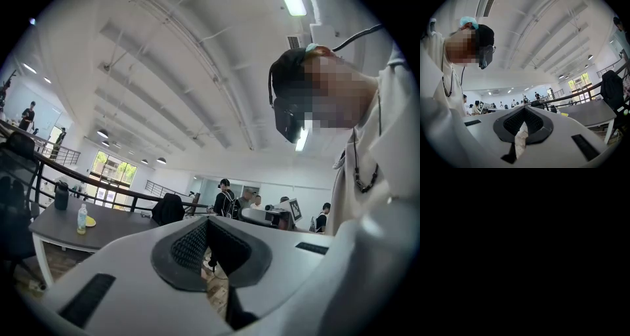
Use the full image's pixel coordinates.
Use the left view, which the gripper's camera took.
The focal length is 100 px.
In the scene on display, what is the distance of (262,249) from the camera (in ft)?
0.16

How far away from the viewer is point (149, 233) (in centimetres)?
6.6

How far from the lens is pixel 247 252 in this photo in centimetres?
5.5

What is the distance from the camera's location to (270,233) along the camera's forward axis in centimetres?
6.3
